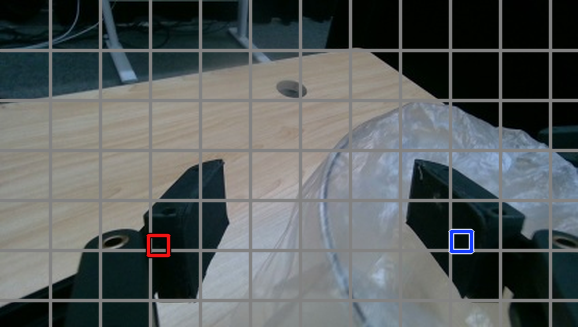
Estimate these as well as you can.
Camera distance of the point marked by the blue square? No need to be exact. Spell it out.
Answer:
three inches
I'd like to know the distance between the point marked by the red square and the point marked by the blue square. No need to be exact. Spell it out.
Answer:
three inches
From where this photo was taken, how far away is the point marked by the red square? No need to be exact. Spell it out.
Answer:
three inches
